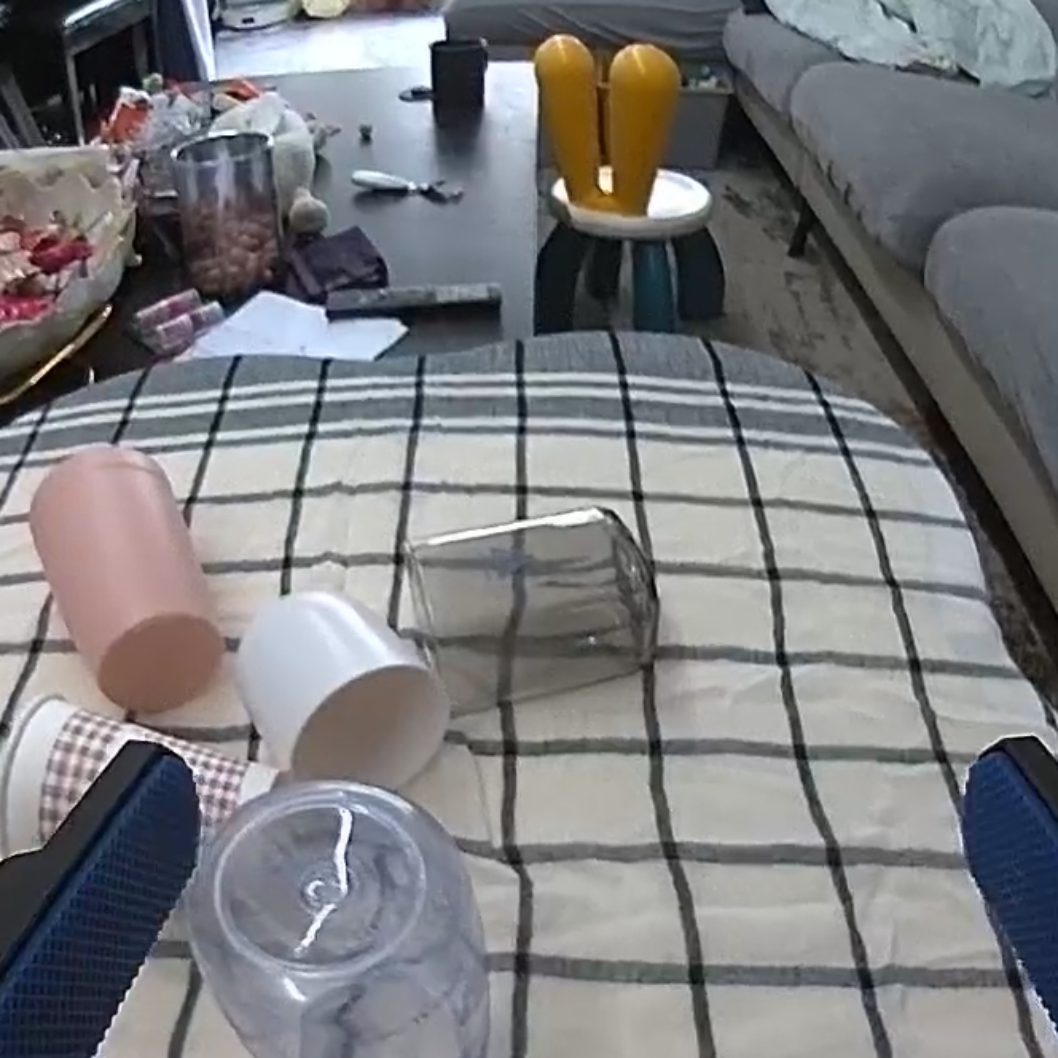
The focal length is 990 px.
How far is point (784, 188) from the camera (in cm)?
226.5
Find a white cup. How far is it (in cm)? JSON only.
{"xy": [340, 692], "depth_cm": 32.4}
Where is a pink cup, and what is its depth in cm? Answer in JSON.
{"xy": [109, 526], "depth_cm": 38.8}
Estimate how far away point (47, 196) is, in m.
0.816
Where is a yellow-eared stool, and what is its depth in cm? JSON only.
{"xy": [676, 274], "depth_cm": 162.6}
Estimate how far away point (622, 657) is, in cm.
41.7
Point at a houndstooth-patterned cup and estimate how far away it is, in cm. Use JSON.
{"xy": [56, 749], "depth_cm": 29.0}
